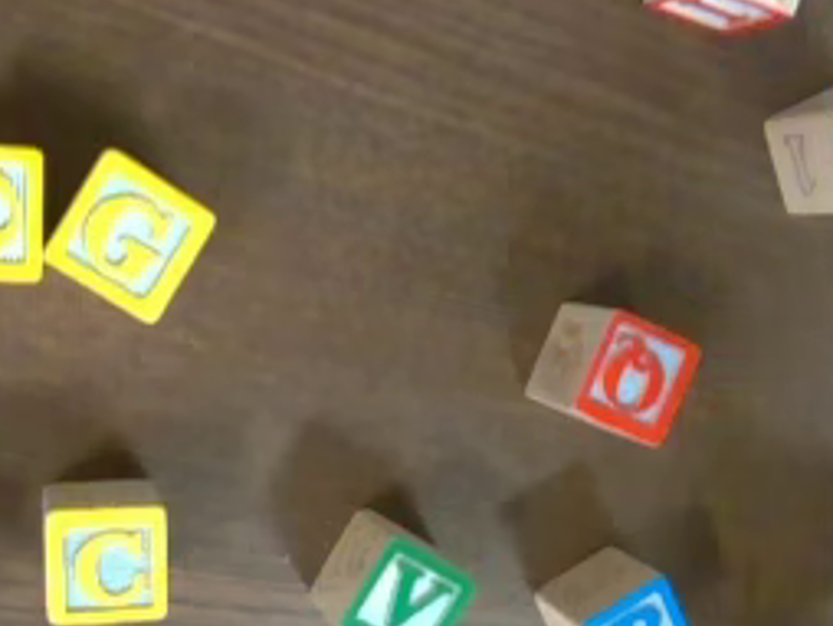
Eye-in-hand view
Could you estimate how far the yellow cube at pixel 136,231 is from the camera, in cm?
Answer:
25.2
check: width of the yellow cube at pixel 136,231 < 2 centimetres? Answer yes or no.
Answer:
no
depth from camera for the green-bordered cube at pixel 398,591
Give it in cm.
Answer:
28.8
